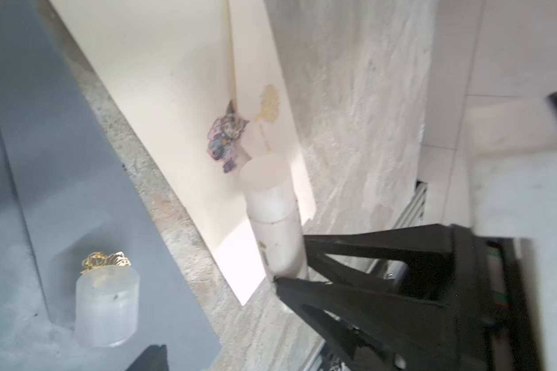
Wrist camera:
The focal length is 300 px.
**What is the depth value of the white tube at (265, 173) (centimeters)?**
13.5 cm

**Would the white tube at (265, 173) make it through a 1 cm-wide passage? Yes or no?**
No

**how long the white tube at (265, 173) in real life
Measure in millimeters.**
61 mm

